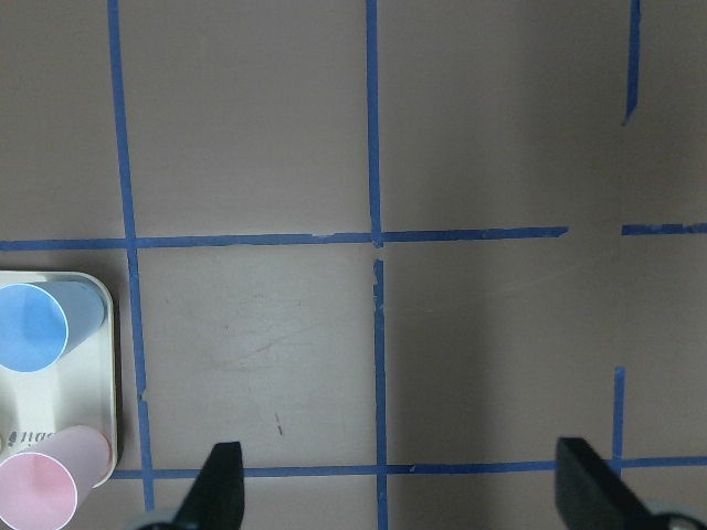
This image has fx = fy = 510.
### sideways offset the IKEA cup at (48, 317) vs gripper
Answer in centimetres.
30.9 cm left

